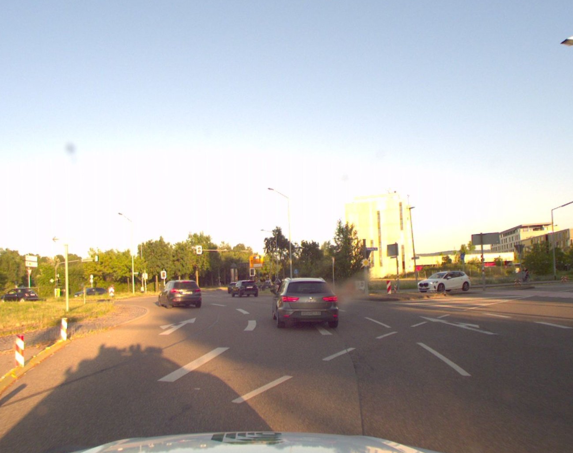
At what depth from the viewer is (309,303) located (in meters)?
11.1

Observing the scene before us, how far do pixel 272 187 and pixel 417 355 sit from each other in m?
35.0

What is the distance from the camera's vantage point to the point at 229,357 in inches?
294

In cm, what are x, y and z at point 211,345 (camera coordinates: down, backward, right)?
(250, -883, -162)

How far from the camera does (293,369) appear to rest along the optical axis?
21.8ft

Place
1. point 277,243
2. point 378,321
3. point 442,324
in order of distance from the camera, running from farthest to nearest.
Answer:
point 277,243, point 378,321, point 442,324

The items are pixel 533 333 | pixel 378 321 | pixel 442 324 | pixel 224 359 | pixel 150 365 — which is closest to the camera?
pixel 150 365

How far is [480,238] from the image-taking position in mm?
33223

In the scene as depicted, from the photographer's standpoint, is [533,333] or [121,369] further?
[533,333]

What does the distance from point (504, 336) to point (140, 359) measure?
803 cm

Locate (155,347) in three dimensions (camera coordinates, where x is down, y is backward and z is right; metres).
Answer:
(2.54, -8.72, -2.83)

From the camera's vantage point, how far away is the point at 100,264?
235 feet

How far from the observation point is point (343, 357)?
7.62m

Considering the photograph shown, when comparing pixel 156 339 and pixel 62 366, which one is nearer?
pixel 62 366

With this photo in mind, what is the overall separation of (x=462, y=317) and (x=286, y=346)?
8.16m

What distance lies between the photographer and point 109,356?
24.9 feet

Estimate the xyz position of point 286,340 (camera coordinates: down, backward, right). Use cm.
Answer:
(254, -954, -4)

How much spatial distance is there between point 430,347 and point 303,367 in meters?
3.06

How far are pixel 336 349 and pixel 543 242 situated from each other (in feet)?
221

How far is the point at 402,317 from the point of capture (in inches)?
570

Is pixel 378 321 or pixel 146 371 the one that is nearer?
pixel 146 371

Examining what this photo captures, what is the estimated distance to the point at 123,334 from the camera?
35.2 ft

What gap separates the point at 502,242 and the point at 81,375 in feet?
105
